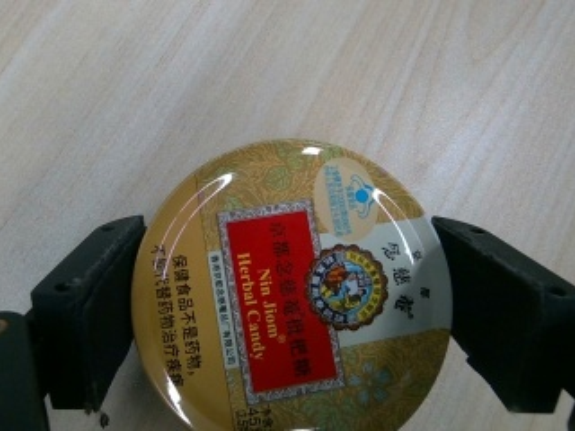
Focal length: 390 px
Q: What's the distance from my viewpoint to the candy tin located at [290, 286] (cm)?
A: I'd say 8.6 cm.
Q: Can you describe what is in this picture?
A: A robot gripper's two fingers are on either side of a round, patterned tin labelled Nin Jiom Herbal Candy, with a light wood-grain surface behind it.
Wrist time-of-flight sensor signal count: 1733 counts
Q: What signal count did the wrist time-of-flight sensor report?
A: 1733 counts
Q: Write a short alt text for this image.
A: A round tin of herbal candy sits between two dark gripper fingers above a pale wood-grain surface.
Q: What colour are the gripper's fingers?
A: Black
